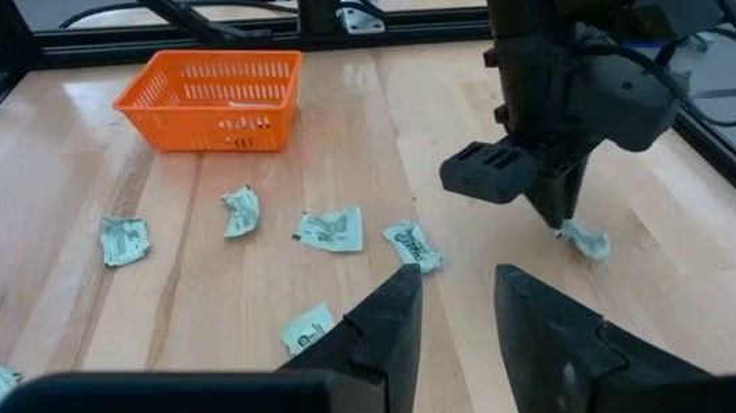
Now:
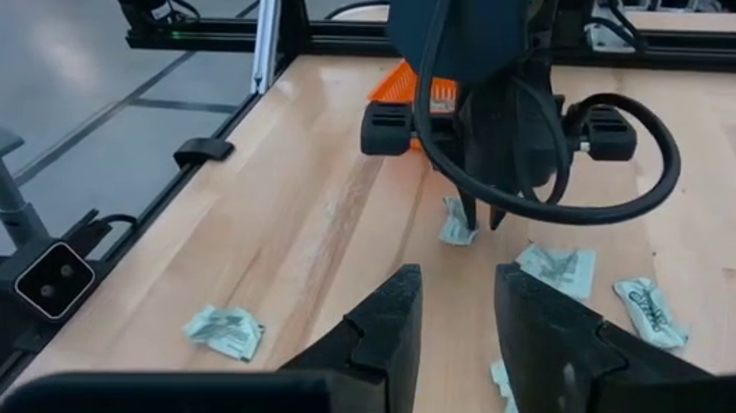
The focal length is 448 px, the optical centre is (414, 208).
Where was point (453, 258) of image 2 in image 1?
[235, 248]
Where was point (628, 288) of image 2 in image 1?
[394, 232]
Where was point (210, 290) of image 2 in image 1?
out of view
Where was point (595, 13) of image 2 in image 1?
out of view
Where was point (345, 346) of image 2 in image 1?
on the gripper
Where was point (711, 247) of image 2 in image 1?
hidden
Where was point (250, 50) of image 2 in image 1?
out of view
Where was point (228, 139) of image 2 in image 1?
out of view
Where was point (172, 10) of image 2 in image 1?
out of view
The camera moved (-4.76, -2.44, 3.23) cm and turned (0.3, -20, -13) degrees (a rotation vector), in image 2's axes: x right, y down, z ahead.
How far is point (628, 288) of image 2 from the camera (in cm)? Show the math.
Same point in image 1: (394, 232)
Lens distortion: small
With the camera's turn undone = (394, 232) rotated by (-0.3, 20, 13) degrees = (548, 249)
Disparity in x = 548 - 628 = -80 px
Pixels from centre = 548 - 414 = 134 px
Depth = (focal length * move right - pixels from centre * move ahead) / disparity = (448 * (-4.76) - 134 * 3.23) / (-80) = (-2132.48 - 432.82) / (-80) = -2565.3 / (-80) = 32.1 cm
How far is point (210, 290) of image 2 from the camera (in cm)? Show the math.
Same point in image 1: out of view, so can't triangulate
Estimated depth ~ 33.5 cm
